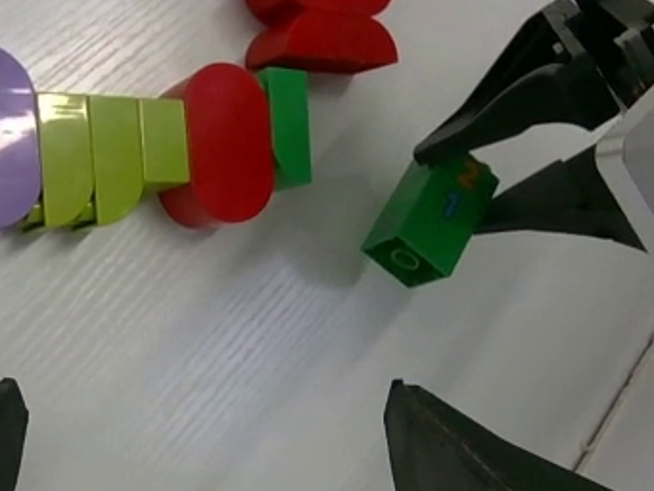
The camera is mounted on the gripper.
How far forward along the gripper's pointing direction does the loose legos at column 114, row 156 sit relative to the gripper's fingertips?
It's 5.4 inches.
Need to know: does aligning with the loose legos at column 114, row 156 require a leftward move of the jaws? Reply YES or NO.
YES
